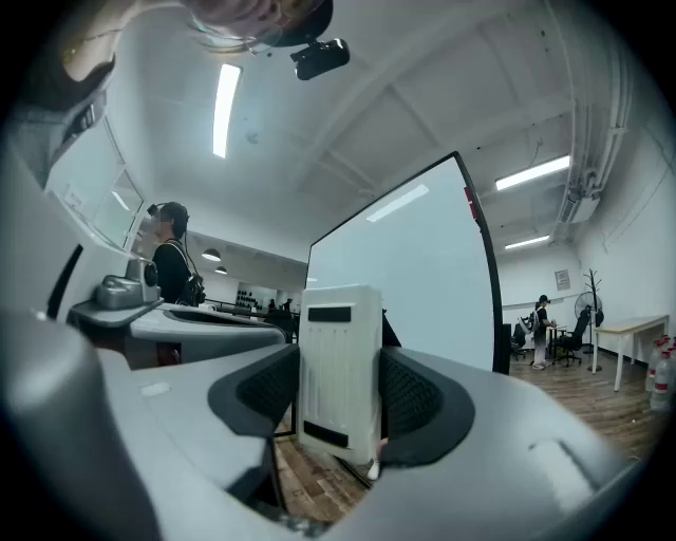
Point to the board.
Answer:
(423, 264)

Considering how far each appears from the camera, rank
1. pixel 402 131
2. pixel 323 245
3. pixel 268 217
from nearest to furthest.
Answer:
pixel 323 245 → pixel 402 131 → pixel 268 217

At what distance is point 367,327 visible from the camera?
8.6 cm

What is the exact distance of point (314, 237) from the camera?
3.977m

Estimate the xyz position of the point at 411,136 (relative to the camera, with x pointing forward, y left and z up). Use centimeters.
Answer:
(196.7, -112.9, 204.8)

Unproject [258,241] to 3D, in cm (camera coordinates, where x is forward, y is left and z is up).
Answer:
(303.3, 166.4, 52.2)

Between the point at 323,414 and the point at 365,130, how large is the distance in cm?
300.8

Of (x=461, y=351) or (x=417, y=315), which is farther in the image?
(x=417, y=315)

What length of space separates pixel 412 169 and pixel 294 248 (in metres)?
2.948

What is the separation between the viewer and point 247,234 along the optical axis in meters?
2.910

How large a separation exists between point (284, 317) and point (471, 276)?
296.2 cm

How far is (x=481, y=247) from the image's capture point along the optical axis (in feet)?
1.183

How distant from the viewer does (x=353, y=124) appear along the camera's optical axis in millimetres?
1959

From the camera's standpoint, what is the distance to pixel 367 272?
0.751m

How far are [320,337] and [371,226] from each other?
75.2cm

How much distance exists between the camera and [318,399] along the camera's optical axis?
0.085 metres

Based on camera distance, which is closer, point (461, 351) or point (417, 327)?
point (461, 351)

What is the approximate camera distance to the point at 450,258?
43.7 cm
